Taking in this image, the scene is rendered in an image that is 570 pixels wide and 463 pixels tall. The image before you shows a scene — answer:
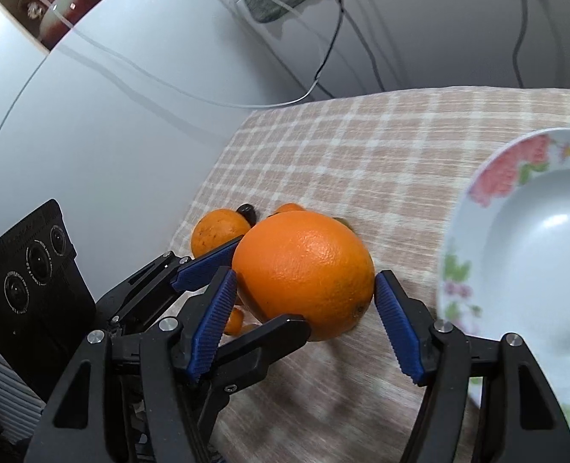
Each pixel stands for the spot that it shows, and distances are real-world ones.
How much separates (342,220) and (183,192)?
1.077 ft

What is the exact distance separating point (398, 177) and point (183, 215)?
374 mm

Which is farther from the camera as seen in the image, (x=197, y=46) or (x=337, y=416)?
(x=197, y=46)

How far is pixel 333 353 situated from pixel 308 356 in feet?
0.069

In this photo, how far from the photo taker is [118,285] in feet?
0.541

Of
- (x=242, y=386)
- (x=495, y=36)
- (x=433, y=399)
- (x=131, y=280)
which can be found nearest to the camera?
(x=433, y=399)

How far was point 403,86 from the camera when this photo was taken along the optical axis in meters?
0.399

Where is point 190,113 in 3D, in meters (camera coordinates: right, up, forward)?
(-0.175, 0.208, 0.419)

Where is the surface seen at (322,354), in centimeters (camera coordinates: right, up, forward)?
(2.6, -9.1, 17.7)

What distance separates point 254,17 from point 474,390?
58.7 cm

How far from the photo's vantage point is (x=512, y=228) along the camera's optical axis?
4.60 inches

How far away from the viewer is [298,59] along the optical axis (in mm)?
468

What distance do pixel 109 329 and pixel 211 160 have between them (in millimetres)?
395

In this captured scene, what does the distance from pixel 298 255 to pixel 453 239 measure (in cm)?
8.9

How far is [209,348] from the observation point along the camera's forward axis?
79mm

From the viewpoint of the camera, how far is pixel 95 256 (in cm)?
36.6

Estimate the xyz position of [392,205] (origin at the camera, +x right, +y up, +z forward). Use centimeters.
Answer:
(8.6, 2.0, 19.8)

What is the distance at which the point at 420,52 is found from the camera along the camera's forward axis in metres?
0.307

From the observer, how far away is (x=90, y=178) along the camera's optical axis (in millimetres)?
335

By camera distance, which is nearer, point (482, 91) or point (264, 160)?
point (482, 91)

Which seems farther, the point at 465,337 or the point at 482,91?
the point at 482,91

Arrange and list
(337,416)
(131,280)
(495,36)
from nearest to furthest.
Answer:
(337,416), (131,280), (495,36)

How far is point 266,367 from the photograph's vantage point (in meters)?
0.092
